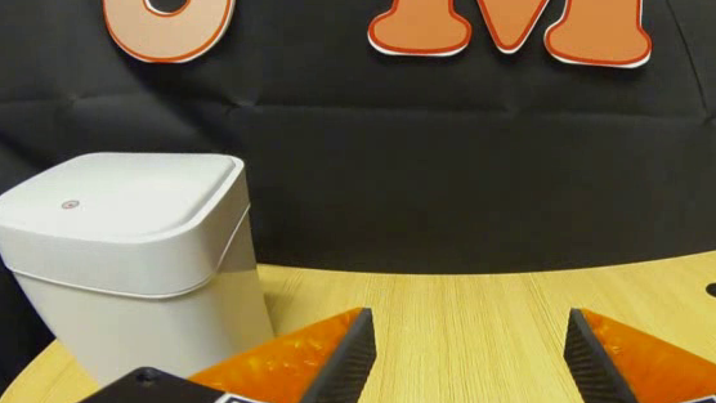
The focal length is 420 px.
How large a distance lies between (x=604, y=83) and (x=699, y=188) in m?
0.286

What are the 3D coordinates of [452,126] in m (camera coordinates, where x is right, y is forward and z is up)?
(0.118, 0.497, 0.106)

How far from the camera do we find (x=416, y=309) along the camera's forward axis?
54.9cm

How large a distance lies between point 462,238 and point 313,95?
1.023ft

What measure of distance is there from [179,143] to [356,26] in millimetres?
334

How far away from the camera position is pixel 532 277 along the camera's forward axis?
1.949 feet

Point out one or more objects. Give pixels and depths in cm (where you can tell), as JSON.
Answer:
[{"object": "black cloth wall", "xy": [469, 170], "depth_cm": 52.6}, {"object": "garbage bin", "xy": [153, 312]}]

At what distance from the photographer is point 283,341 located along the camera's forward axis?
130 millimetres

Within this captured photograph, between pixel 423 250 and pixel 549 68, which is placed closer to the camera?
pixel 549 68

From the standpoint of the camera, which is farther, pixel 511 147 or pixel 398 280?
pixel 398 280

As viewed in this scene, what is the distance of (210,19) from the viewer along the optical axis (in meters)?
0.473

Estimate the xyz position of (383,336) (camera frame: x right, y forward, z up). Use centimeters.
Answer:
(2.2, 50.2, -19.6)

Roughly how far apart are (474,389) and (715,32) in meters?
0.609

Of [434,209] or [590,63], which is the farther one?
[434,209]

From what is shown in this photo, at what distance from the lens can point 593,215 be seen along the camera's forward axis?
53.8 cm

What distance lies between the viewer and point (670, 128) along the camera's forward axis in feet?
1.437

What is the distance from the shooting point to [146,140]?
1.953 ft

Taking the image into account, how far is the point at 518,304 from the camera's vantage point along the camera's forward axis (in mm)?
538
